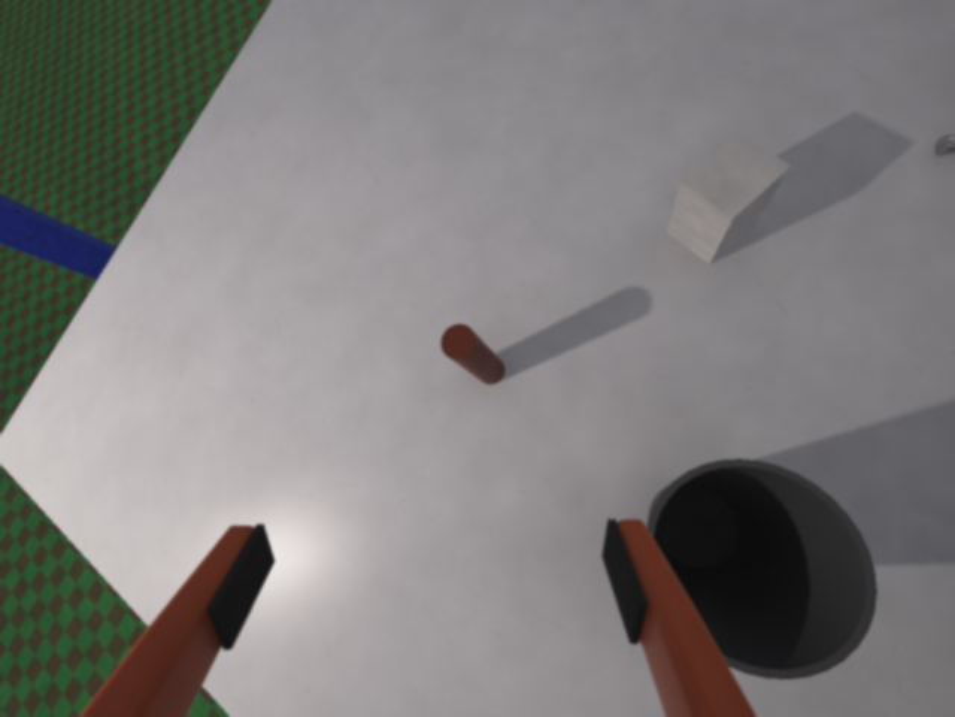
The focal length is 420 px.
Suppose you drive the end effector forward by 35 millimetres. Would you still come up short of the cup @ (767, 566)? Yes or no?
yes
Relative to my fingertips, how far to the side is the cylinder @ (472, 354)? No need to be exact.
8 millimetres right
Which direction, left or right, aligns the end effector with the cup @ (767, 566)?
right
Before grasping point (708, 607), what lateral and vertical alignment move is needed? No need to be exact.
117 millimetres right, then 106 millimetres down
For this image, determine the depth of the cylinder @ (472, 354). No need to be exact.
about 251 millimetres
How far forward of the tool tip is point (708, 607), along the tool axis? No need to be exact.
about 54 millimetres
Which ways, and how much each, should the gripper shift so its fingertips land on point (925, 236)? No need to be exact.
295 millimetres right, then 39 millimetres up, then 198 millimetres forward
